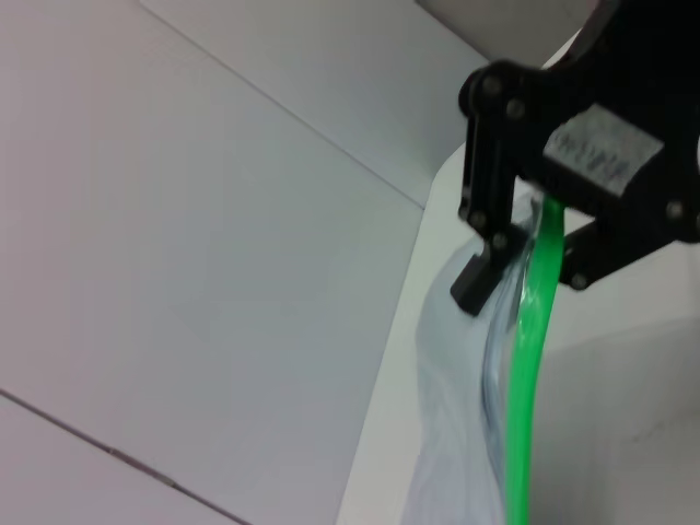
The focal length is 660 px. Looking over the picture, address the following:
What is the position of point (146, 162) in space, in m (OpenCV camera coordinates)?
(-0.145, -0.076, 0.493)

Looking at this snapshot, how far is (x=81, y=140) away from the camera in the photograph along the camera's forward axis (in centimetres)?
46.4

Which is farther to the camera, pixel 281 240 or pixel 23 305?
pixel 281 240

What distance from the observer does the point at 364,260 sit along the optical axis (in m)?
0.61

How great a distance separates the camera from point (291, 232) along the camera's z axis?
0.57m

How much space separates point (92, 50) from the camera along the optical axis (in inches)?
20.04

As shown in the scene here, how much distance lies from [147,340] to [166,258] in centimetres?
6.4

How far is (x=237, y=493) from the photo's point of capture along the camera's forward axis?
42.7cm

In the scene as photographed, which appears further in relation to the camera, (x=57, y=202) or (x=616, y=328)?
(x=57, y=202)

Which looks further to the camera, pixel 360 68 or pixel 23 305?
pixel 360 68

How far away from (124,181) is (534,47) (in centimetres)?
70.7

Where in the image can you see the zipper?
[525,383]

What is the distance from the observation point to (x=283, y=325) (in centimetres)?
51.0

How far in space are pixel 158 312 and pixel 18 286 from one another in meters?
0.09

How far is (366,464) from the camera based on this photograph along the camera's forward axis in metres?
0.47

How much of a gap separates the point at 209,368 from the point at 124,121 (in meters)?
0.20

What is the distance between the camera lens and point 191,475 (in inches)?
16.26

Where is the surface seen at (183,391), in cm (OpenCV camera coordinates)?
(-10.3, 8.1, 43.1)
